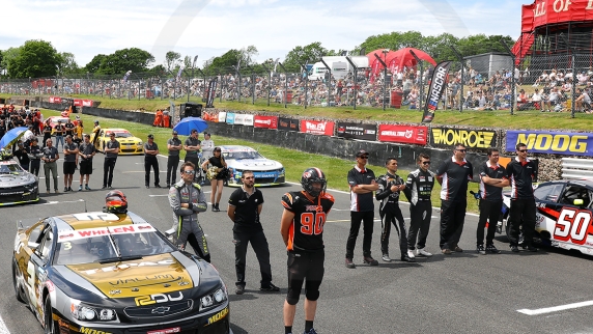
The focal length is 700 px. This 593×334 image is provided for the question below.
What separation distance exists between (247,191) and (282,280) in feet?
4.61

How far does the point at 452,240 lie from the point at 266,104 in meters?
26.0

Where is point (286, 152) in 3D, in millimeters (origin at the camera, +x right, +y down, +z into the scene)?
(-404, -598, 29120)

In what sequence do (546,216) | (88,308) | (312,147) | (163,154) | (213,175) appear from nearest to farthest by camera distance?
(88,308) → (546,216) → (213,175) → (312,147) → (163,154)

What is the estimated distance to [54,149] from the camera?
66.2ft

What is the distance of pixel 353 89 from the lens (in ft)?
101

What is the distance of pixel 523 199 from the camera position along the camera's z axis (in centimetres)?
1168

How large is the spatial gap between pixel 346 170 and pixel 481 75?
6353mm

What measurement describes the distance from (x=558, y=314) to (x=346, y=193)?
38.7 feet

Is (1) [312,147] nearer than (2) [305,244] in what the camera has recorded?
No

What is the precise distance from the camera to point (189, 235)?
9936 mm

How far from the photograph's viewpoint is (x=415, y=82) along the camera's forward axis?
27.5 meters

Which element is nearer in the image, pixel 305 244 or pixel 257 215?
pixel 305 244

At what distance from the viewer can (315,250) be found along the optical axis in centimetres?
714

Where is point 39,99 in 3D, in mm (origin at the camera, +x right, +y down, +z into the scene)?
(-28501, -7598, 78048)

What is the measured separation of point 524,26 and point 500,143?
2120 cm

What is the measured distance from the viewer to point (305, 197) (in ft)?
23.7

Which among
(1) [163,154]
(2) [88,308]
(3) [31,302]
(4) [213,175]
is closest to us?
(2) [88,308]

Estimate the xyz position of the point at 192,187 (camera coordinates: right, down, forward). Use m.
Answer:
(-1.49, 0.28, 10.07)

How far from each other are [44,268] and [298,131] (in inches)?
910

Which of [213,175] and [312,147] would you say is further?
[312,147]

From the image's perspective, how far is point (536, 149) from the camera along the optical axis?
760 inches

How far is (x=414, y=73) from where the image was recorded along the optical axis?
27.5 metres
